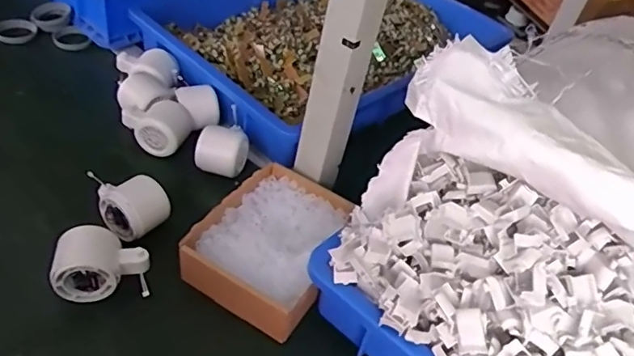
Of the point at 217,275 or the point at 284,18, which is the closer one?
the point at 217,275

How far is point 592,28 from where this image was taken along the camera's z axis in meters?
0.677

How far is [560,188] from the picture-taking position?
0.397 meters

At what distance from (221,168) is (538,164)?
376 mm

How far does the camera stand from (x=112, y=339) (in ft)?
1.575

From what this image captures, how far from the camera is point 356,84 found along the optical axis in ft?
1.813

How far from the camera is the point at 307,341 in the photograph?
0.529 m

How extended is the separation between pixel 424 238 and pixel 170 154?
1.162 feet

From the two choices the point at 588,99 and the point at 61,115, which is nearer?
the point at 588,99

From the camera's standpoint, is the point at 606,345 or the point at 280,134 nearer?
the point at 606,345

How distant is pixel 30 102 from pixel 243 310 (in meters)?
0.404

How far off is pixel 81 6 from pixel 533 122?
2.465 ft

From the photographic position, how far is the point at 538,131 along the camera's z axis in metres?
0.406

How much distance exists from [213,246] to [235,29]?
47.3cm

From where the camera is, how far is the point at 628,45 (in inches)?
23.75

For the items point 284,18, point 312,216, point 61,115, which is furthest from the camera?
point 284,18

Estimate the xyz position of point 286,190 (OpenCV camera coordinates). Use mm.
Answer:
(-35, 14, 614)

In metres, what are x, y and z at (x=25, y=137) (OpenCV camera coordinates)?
(-0.352, -0.049, 0.644)

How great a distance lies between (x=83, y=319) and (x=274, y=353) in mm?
182

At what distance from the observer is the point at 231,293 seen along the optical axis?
1.690ft

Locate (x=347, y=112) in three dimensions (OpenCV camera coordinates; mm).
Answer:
(33, -71, 572)

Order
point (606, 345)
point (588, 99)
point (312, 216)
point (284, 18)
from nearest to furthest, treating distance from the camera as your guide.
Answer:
point (606, 345)
point (588, 99)
point (312, 216)
point (284, 18)

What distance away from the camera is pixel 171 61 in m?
0.736
